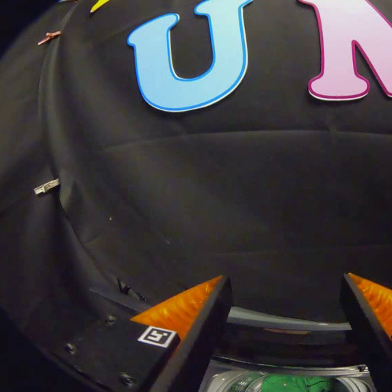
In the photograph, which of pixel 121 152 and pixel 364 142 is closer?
pixel 364 142

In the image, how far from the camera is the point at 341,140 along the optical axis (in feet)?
1.10

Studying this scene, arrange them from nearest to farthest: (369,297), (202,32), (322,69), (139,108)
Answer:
(369,297), (322,69), (202,32), (139,108)

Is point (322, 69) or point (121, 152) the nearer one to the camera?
point (322, 69)

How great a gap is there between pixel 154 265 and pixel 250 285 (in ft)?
1.10

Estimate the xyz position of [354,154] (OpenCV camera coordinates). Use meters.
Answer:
(0.289, -0.092, 0.335)

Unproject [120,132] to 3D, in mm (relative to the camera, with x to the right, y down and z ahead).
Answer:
(-213, -180, 552)

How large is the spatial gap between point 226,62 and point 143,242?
61.0 cm

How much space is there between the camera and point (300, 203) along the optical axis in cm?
42.9

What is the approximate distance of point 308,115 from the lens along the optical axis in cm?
34.3

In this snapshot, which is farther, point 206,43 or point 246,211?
point 246,211

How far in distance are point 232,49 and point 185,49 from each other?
0.11m

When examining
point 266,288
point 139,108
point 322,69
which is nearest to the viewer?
point 322,69

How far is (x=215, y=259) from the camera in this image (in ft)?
1.97

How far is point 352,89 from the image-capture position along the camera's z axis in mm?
282

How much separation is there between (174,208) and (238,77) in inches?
14.90

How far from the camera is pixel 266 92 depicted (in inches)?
14.10

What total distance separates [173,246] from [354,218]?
49.1 cm

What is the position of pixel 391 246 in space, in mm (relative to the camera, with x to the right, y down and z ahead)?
(447, 148, 371)

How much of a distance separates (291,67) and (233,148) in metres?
0.21

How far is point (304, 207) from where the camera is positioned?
0.43m

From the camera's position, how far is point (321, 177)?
0.38 meters

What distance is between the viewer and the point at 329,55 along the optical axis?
27.2cm
